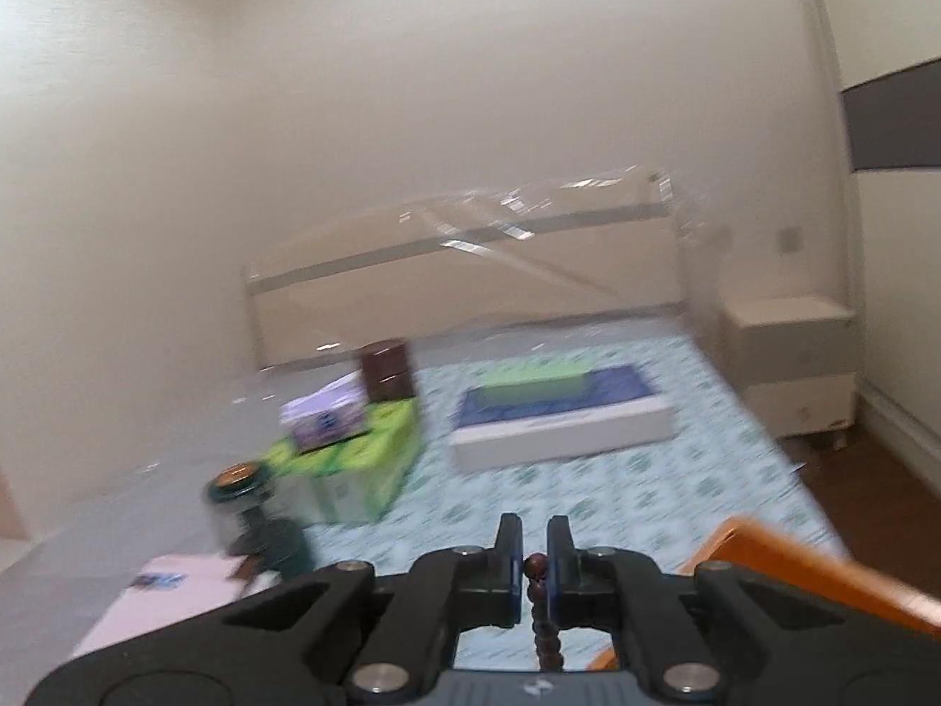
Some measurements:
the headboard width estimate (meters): 0.446
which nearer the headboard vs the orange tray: orange tray
